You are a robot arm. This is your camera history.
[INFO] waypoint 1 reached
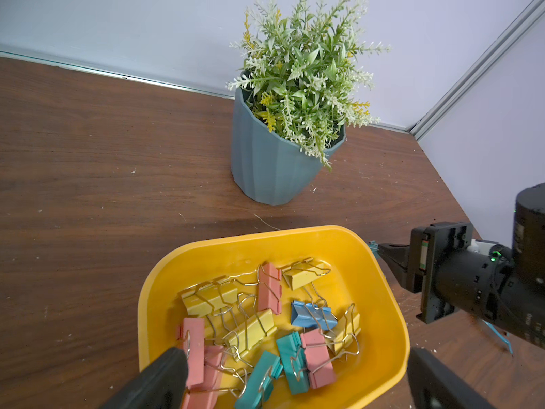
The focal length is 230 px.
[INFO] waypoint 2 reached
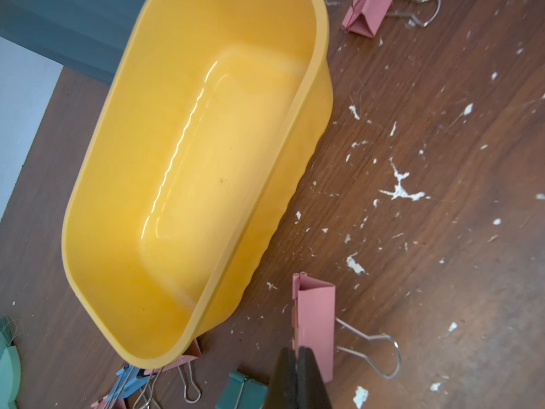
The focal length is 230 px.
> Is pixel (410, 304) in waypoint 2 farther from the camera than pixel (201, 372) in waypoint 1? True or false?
False.
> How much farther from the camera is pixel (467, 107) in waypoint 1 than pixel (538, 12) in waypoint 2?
41.9 centimetres.
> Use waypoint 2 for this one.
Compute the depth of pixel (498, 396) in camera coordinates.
11.1 centimetres.
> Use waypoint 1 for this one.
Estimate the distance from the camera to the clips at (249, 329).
22.7 centimetres.
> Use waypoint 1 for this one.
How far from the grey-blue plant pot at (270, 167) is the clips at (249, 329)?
16.3 centimetres.
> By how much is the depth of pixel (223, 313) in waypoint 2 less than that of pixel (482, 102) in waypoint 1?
35.7 centimetres.
